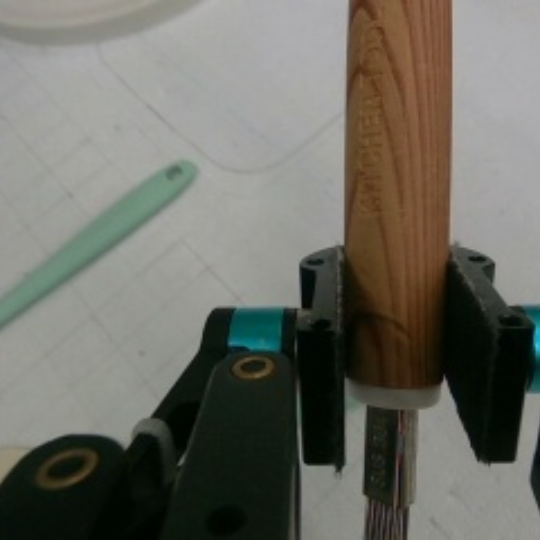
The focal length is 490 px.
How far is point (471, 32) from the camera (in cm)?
23.7
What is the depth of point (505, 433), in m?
0.078
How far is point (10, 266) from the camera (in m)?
0.215
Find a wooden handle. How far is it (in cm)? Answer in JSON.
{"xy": [399, 28], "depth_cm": 9.0}
